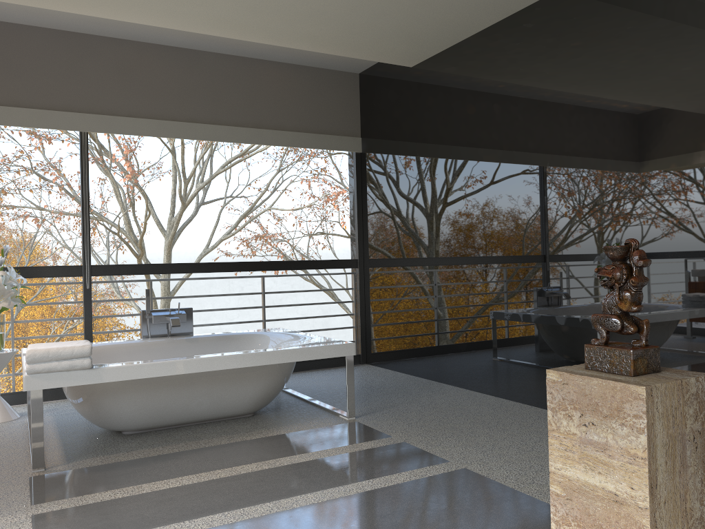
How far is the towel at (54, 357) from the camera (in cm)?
332.7
